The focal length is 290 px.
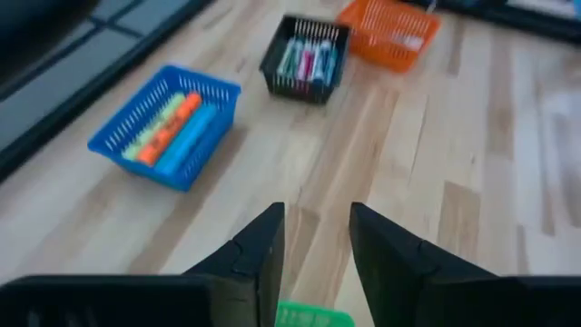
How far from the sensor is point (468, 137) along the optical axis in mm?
427

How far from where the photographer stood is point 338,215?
0.344 metres

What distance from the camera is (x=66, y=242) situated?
0.304 meters

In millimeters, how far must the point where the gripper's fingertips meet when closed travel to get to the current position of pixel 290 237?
224

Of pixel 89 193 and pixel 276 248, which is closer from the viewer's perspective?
pixel 276 248

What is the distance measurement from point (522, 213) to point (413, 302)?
39.7 centimetres

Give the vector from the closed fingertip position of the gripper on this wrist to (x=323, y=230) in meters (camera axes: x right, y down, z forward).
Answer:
(0.025, 0.053, 0.223)

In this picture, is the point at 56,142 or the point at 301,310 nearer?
the point at 301,310

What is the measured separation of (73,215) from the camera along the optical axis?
0.322 metres

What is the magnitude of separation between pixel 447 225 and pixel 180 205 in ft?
1.027

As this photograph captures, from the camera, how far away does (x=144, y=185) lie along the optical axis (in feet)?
1.142

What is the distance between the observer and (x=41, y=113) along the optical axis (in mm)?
382

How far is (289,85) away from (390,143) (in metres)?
0.165

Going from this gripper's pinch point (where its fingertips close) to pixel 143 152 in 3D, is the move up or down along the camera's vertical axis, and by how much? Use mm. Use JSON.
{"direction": "up", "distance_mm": 35}

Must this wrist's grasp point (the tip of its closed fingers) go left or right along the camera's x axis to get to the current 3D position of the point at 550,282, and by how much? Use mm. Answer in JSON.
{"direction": "right", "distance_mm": 21}

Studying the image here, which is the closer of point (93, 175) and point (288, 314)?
point (288, 314)

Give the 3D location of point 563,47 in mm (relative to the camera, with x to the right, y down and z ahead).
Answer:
(538, -236, 579)

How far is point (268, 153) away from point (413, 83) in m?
0.282

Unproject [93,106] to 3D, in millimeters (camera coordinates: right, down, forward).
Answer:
(-280, -84, 411)

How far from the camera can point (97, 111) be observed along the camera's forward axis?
15.99 inches

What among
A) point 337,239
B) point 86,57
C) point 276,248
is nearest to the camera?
point 276,248

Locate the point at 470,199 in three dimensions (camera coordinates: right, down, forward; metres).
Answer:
(0.225, 0.041, 0.369)

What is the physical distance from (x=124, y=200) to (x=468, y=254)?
39.5 centimetres

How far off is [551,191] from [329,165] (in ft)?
0.972

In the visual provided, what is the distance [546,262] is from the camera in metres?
0.328

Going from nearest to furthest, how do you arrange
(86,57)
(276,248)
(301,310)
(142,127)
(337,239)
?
(276,248) → (301,310) → (337,239) → (142,127) → (86,57)

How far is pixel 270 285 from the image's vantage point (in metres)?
0.073
